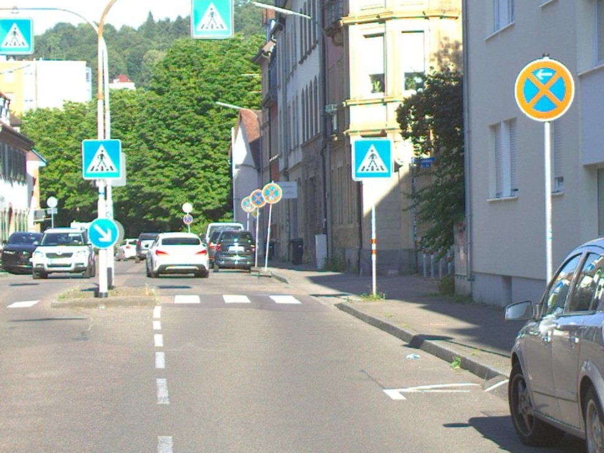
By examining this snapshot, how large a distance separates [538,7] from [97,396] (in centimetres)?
1592

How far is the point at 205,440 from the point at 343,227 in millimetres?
59885

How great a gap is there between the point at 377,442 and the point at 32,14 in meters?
33.1

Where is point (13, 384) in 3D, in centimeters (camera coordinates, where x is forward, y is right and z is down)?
(2114, -286, 156)

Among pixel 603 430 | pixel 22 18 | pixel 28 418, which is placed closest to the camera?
pixel 603 430

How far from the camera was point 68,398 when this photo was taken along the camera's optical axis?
1935 centimetres

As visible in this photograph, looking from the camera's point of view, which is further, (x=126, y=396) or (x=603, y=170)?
(x=603, y=170)

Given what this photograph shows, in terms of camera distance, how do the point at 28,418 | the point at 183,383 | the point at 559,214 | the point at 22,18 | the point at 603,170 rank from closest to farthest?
1. the point at 28,418
2. the point at 183,383
3. the point at 603,170
4. the point at 559,214
5. the point at 22,18

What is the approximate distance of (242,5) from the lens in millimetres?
41475

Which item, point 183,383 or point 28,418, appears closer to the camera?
point 28,418

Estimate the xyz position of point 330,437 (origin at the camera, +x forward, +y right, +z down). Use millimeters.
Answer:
(15772, 212, 1556)

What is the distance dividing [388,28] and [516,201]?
24176 mm

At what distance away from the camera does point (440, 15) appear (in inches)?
2310

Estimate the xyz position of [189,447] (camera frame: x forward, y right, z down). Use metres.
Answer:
(14.99, -0.79, 1.55)

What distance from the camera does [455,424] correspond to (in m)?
16.9

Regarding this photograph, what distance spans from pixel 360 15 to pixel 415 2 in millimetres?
4010

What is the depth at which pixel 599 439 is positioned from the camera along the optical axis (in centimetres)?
1265

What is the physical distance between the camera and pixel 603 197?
29200 millimetres

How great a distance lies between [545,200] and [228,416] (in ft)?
54.4

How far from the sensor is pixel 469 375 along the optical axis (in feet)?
73.2

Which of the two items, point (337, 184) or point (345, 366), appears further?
point (337, 184)

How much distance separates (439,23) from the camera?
5870 cm

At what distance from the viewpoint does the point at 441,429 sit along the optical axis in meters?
16.5
